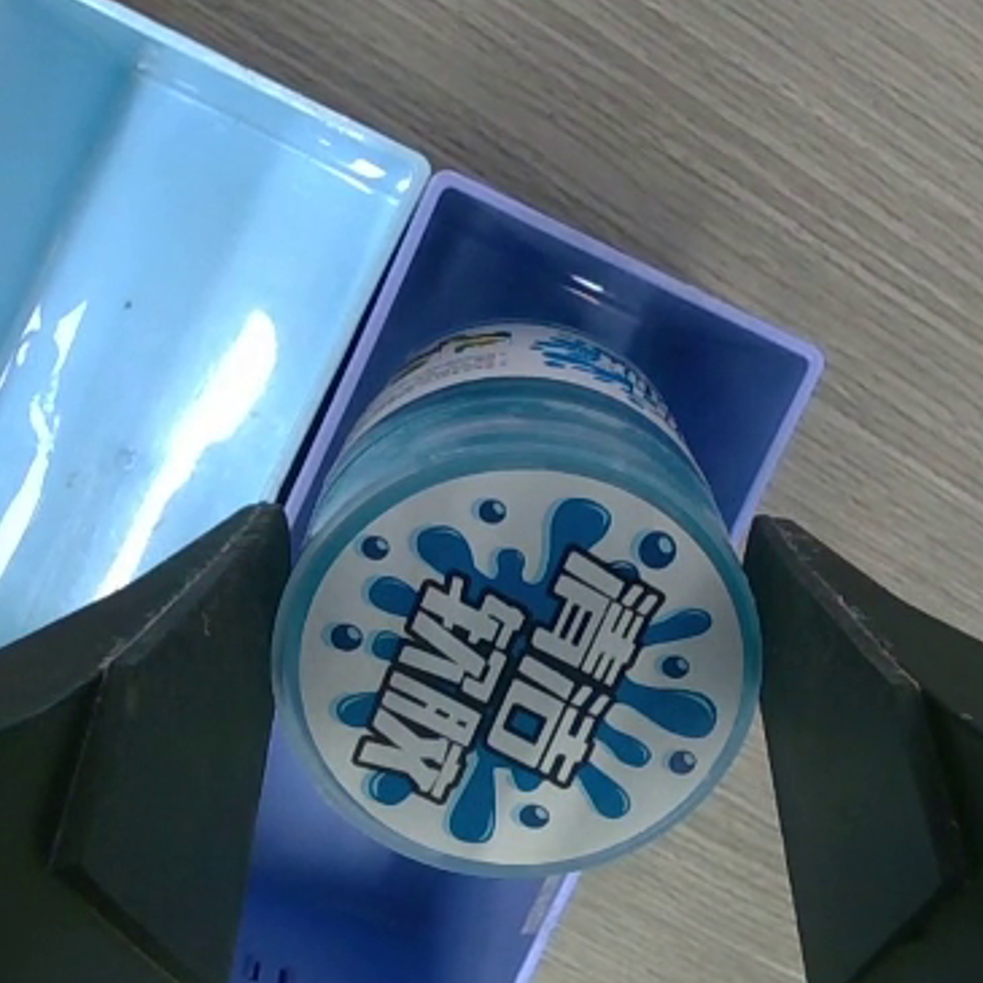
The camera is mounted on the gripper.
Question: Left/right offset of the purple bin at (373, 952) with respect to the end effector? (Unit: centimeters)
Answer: left 3.6

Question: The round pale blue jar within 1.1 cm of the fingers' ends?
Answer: no

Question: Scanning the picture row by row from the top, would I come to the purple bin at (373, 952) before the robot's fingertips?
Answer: no

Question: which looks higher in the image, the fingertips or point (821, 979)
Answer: the fingertips

